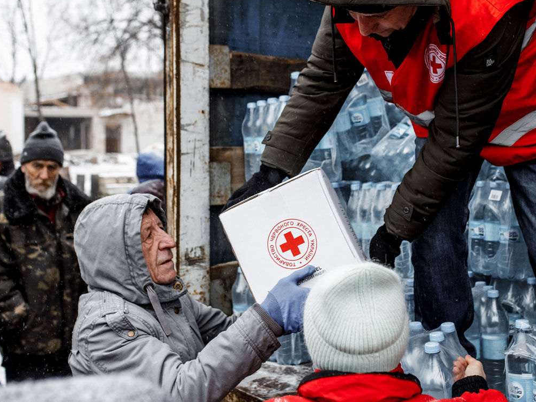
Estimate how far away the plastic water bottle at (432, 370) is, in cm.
247.1
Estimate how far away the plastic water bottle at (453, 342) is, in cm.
256.6
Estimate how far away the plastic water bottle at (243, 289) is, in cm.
378.1
